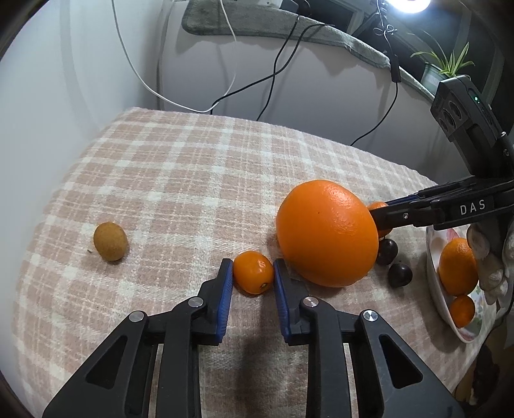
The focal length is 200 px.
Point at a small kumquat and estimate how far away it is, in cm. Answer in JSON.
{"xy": [252, 272], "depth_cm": 11.0}
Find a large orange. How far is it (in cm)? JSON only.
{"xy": [326, 233], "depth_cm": 10.2}
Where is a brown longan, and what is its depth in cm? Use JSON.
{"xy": [109, 241], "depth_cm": 10.0}
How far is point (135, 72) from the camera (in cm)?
21.5
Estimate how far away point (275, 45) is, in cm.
27.6
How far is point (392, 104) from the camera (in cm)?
33.3
